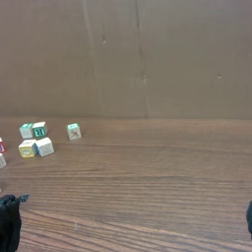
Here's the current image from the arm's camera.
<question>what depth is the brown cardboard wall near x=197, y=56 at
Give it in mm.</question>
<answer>Approx. 540 mm.</answer>
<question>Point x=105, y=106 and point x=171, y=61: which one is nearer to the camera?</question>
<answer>Point x=171, y=61.</answer>
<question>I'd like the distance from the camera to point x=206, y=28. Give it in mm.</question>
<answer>Approx. 508 mm.</answer>
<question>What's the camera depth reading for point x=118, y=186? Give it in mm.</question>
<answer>Approx. 397 mm.</answer>
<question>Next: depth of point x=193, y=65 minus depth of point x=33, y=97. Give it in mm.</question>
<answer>Approx. -238 mm.</answer>
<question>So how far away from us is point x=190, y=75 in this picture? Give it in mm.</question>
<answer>Approx. 566 mm.</answer>
